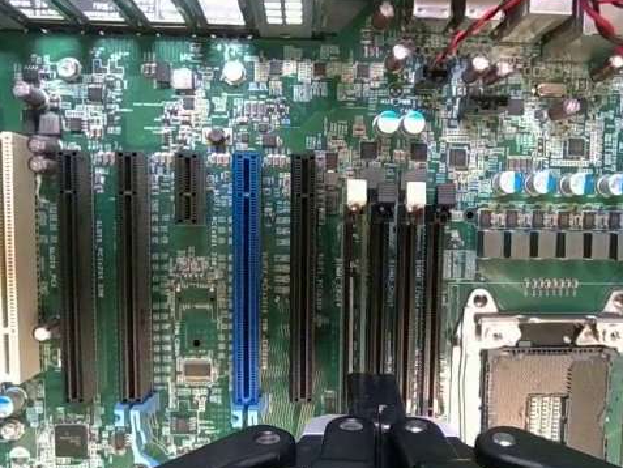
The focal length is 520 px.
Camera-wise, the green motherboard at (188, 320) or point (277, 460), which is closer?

point (277, 460)

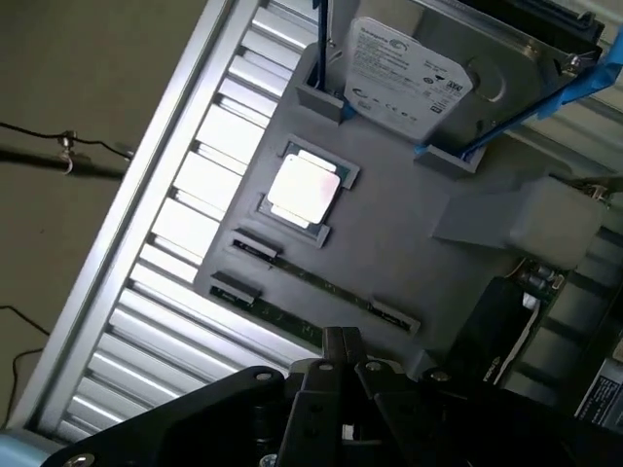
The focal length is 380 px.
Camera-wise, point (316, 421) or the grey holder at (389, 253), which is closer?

point (316, 421)

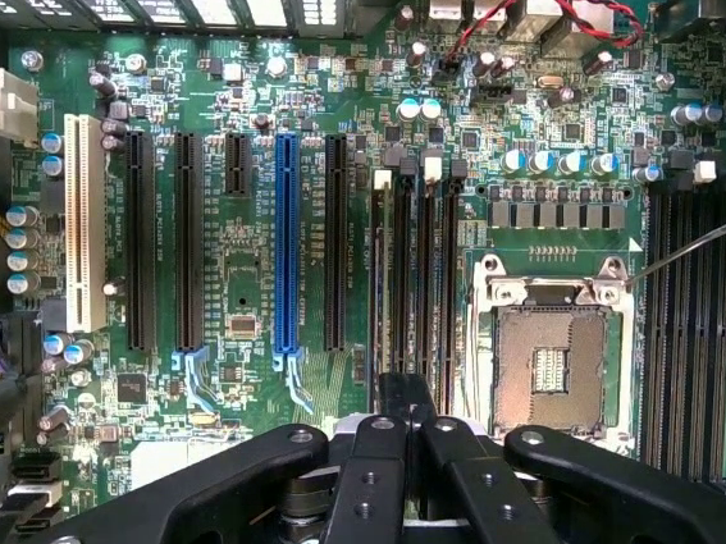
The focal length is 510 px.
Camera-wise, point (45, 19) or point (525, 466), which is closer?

point (525, 466)

